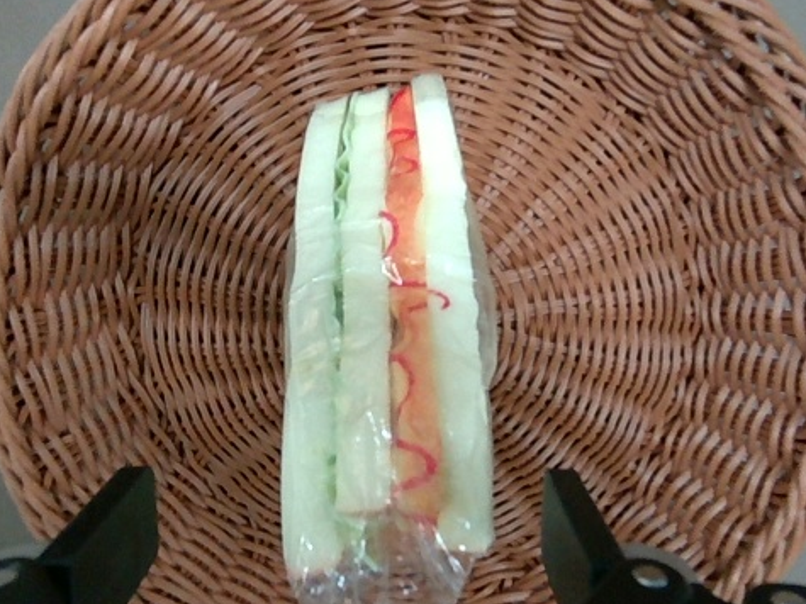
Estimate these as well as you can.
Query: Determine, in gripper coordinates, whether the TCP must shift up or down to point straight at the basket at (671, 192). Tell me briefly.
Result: Move the gripper up.
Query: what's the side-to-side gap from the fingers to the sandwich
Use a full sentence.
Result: The arm's lateral step to align the jaws with the sandwich is 8 mm right.
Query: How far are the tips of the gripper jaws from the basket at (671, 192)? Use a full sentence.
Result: The distance separating the basket from the fingertips is 158 mm.
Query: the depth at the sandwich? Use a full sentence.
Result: The range from the camera to the sandwich is 158 mm.
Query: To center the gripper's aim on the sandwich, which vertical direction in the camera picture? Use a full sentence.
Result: From the wrist cam's viewpoint, getting the tool on the sandwich means going up.
